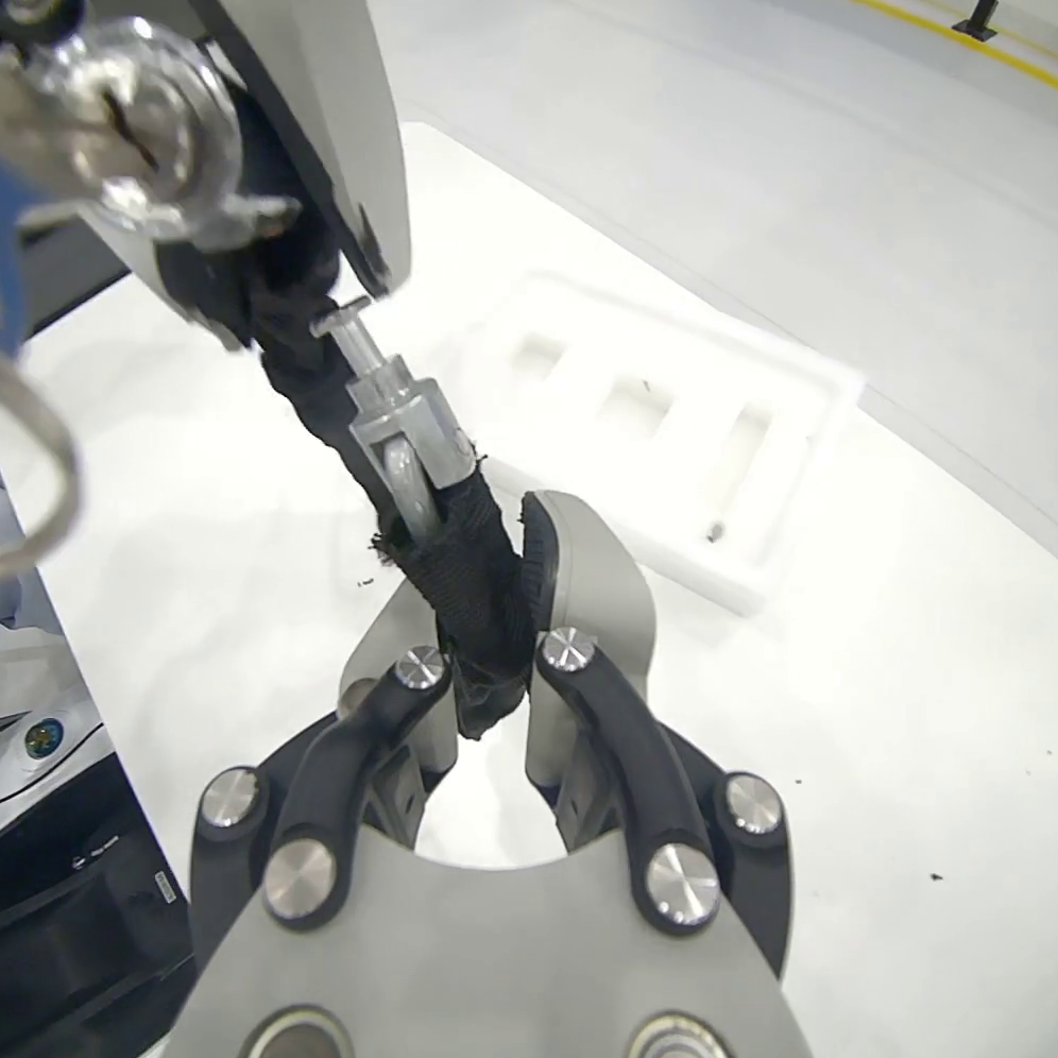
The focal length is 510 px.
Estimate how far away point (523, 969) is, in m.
0.052
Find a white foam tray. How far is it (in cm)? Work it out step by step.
Pixel: (694, 434)
Opposite edges: (458, 336), (806, 496)
Size in pixels = sqrt((806 - 458)**2 + (496 - 336)**2) = 383 px
Physical size ~ 29.8 cm
Distance from the camera = focal length * physical size / size in pixels = 510 * 29.8 / 383 = 39.7 cm
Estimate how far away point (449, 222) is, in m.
0.522
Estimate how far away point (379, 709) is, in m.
0.078
